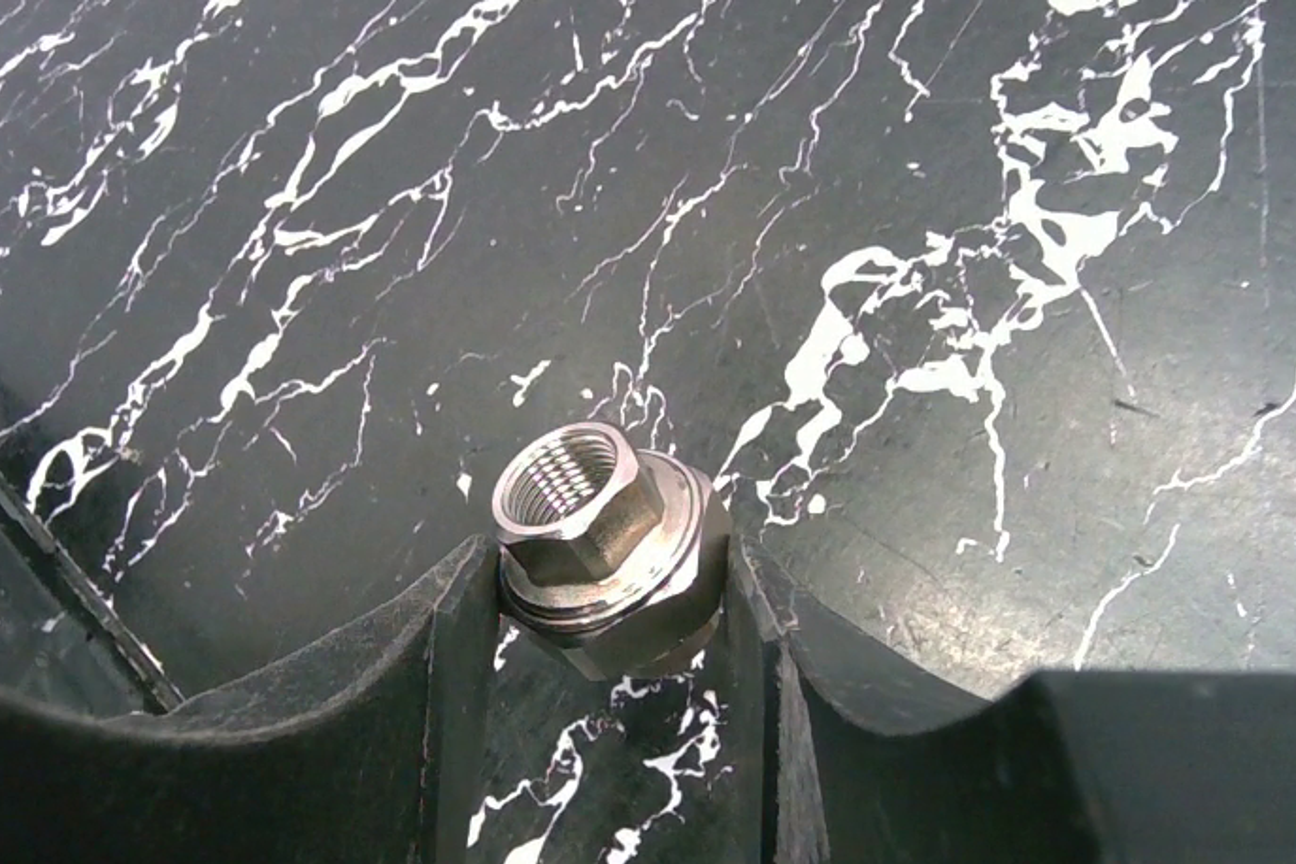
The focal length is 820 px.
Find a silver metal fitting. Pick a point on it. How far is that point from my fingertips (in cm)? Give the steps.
Where the fingertips would meet: at (611, 558), depth ≈ 14.9 cm
Silver metal fitting: at (610, 517), depth ≈ 12.9 cm
Forward = object depth − fingertip depth = 12.9 − 14.9 = -2.0 cm
Right of the fingertips ≈ 0.1 cm
Down from the fingertips ≈ -0.9 cm
Straight-line distance = √(forward² + right² + down²) = √((-2.0)² + 0.1² + (-0.9)²) = 2.2 cm
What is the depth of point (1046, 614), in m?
0.177
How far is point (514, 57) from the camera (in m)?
0.291
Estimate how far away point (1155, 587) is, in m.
0.173
